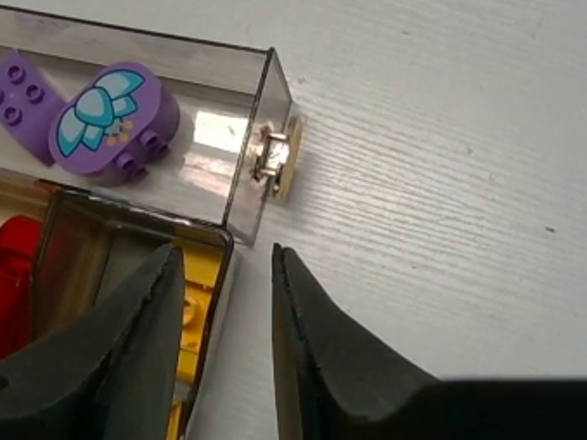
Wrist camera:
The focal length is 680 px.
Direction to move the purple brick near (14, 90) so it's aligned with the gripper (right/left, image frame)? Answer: right
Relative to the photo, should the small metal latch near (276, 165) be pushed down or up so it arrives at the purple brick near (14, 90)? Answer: up
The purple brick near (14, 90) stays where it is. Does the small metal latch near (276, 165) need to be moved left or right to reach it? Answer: left
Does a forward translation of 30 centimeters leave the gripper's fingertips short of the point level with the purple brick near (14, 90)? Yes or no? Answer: No
